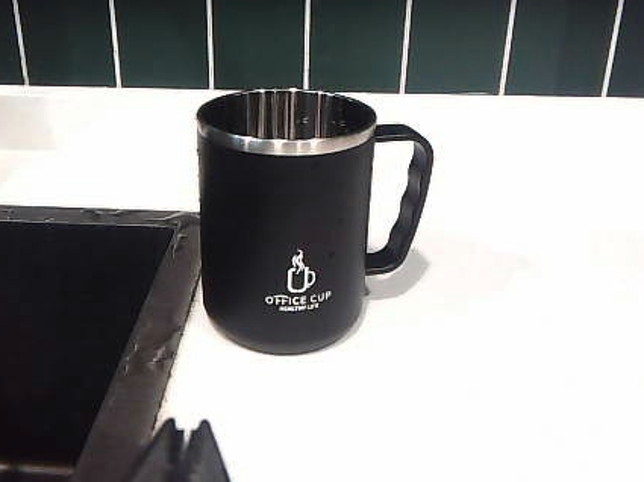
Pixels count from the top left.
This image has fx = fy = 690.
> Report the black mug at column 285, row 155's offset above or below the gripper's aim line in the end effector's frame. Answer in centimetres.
down by 6.0
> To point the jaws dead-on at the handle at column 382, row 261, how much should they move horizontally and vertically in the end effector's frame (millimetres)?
right by 69 / down by 141
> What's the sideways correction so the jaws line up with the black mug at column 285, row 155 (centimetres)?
right by 1.6
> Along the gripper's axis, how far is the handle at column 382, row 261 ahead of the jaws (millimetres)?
222
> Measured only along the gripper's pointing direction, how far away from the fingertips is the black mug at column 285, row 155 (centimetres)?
18.8
